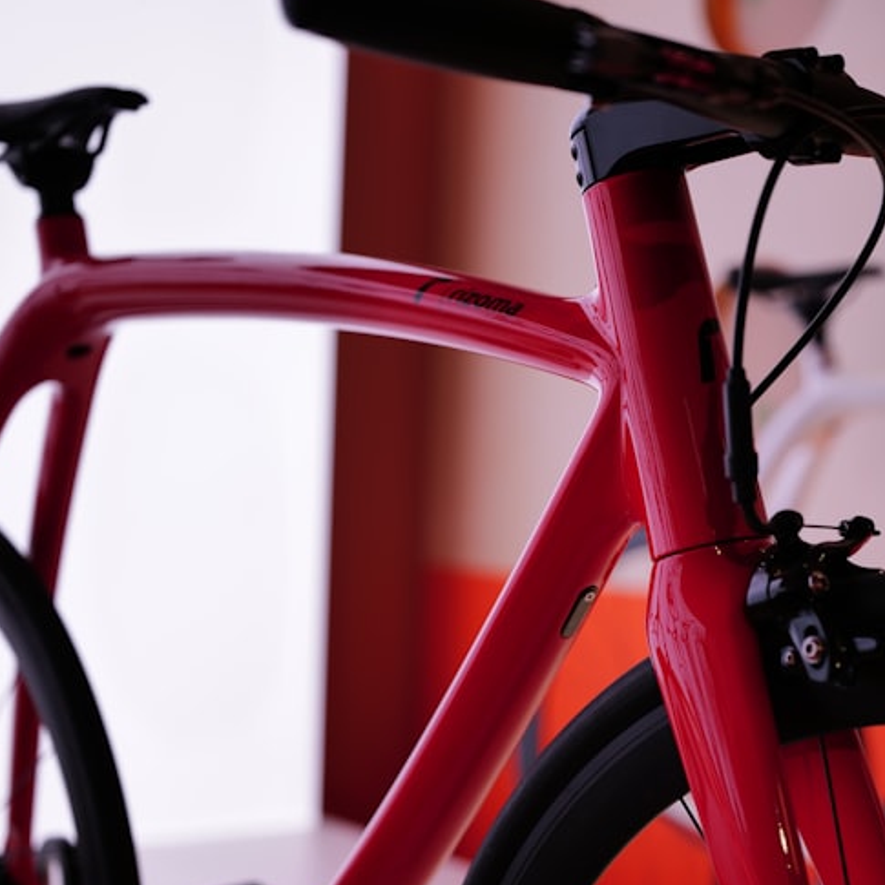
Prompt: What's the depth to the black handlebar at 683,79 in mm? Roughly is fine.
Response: 955 millimeters

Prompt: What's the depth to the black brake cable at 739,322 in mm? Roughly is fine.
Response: 1085 millimeters

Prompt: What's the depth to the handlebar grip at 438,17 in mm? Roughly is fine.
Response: 921 millimeters

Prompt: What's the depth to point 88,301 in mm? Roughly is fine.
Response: 1676 millimeters

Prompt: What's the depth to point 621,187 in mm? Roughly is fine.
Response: 1232 millimeters

